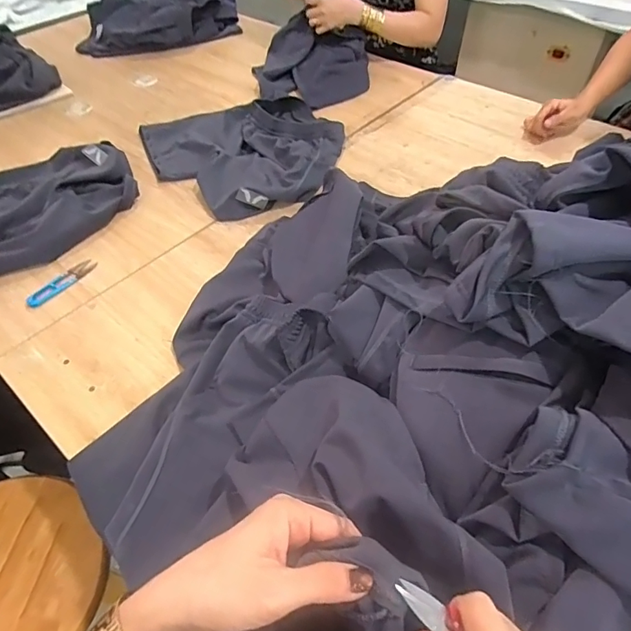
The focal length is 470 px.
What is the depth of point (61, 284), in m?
0.755
